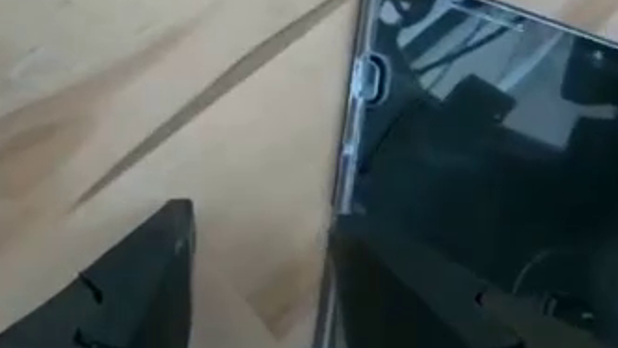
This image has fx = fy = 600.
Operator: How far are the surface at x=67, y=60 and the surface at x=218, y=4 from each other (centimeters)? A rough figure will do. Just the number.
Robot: 3
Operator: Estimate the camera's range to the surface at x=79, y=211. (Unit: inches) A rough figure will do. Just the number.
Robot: 4
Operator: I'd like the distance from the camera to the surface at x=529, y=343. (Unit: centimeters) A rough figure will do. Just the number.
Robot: 7
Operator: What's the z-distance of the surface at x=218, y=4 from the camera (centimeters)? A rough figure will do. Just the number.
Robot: 13
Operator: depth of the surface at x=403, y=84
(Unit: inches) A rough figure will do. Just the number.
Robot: 6
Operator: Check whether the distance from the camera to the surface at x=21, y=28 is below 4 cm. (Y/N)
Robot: N
